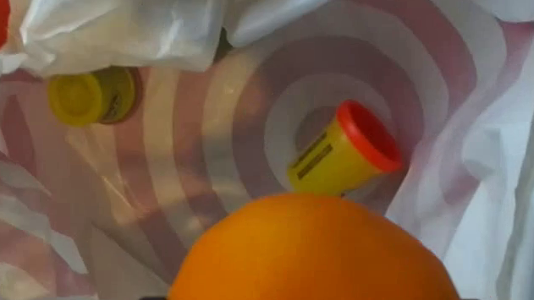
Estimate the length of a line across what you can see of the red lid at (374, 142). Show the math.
Actual span: about 4.9 cm
Opposite edges: (340, 105), (398, 168)
Apparent span = sqrt((398 - 340)^2 + (168 - 105)^2) = 86 px
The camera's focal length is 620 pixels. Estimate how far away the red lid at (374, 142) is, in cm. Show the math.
Distance = focal length * actual span / apparent span = 620 * 4.9 / 86 = 35.3 cm
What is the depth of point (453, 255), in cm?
28.6
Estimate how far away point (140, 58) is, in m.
0.34
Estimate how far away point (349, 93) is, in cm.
38.2
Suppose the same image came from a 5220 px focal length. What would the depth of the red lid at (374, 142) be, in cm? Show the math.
Distance = focal length * actual span / apparent span = 5220 * 4.9 / 86 = 297.4 cm
